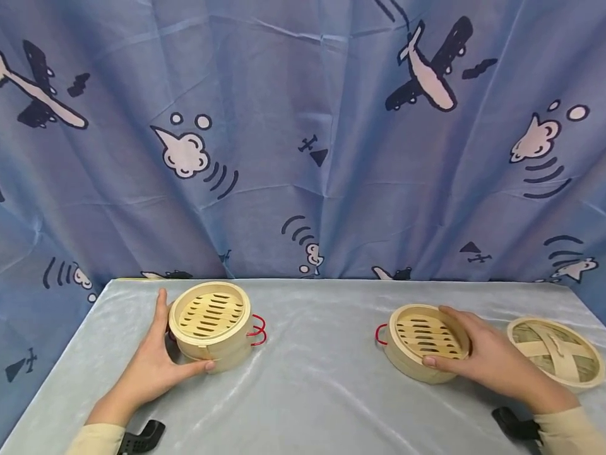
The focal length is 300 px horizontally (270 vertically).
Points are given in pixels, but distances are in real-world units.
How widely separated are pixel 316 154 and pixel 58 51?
388 millimetres

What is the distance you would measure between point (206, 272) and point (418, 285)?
0.461m

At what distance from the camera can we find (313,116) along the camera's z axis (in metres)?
0.463

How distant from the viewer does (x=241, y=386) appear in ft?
1.598

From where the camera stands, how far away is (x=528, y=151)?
521mm

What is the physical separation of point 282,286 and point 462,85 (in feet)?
1.627

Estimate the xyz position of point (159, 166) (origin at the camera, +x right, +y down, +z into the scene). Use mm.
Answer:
(-232, -109, 468)

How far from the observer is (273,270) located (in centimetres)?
67.9

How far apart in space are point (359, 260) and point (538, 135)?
37.4cm

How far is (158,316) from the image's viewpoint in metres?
0.453

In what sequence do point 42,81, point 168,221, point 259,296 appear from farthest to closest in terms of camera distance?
point 259,296
point 168,221
point 42,81

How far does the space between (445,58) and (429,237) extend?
0.329m

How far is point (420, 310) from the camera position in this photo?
56.5 centimetres

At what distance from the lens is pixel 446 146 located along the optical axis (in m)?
0.510

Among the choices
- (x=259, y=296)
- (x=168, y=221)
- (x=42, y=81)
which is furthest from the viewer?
(x=259, y=296)

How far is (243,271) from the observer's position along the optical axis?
671 millimetres

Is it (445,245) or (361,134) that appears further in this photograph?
(445,245)

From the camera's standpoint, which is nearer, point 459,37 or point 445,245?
point 459,37

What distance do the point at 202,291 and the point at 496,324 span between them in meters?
0.567

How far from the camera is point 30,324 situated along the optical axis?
454 millimetres

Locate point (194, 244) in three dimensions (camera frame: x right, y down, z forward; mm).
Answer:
(-221, 39, 596)

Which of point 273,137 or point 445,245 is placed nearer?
point 273,137

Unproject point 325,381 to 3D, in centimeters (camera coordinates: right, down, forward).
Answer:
(3.6, 28.0, 50.1)
